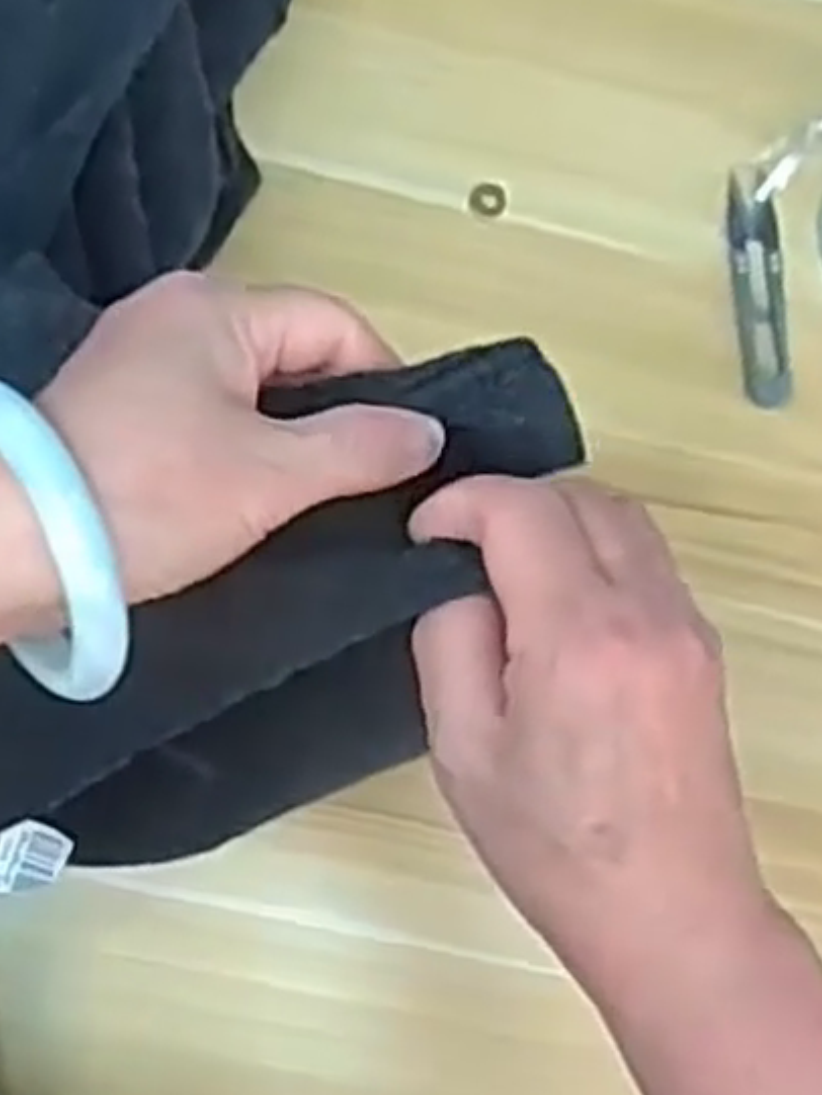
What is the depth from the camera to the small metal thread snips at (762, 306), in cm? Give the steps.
Edge pixels: (746, 181), (769, 410)
Real span parallel to the image plane ≈ 10.1 cm
Span in the image = √((769 − 746)² + (410 − 181)²) = 230 px
Focal length ≈ 1440 px
Distance from the camera = focal length × real span ÷ span in the image = 1440 × 10.1 ÷ 230 = 63.2 cm
